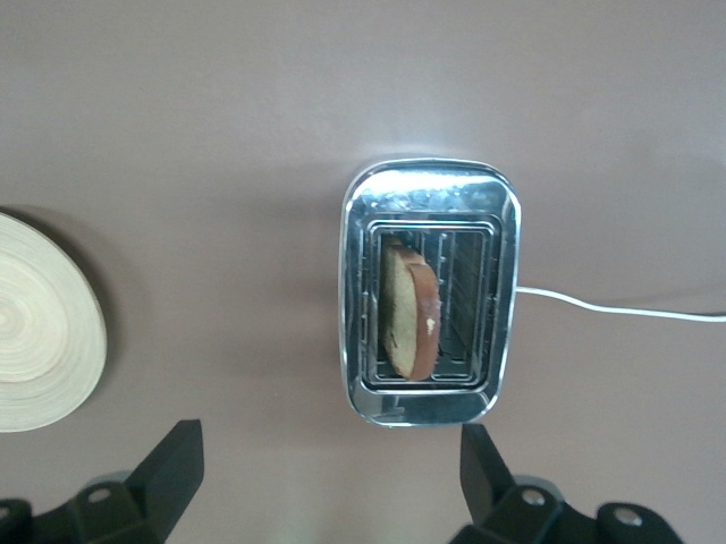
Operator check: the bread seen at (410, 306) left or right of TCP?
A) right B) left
A
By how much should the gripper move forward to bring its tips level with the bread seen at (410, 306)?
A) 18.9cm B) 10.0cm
A
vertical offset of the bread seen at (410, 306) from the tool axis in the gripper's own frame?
1.2cm up
